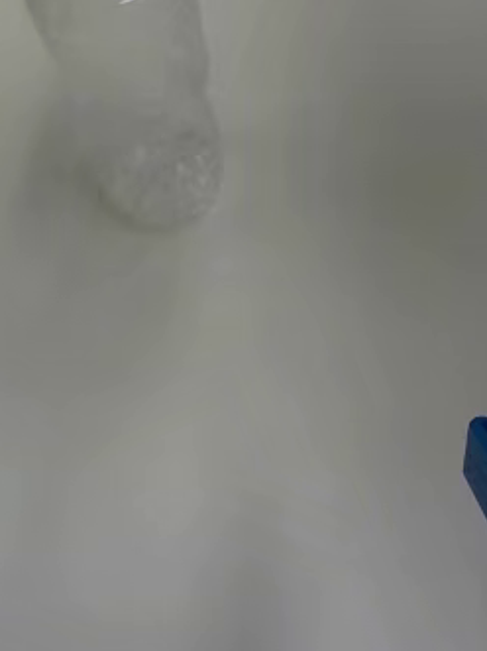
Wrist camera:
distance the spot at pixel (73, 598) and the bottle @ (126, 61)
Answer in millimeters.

230

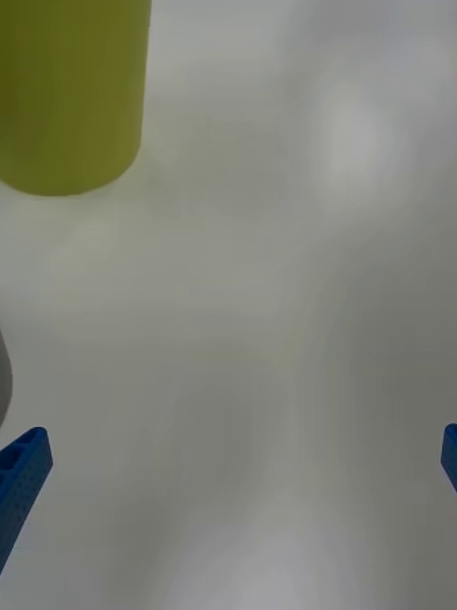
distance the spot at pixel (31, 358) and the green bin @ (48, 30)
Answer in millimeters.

237

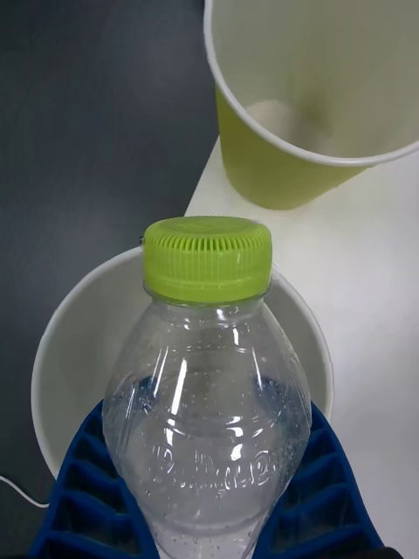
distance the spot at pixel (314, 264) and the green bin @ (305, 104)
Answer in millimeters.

221

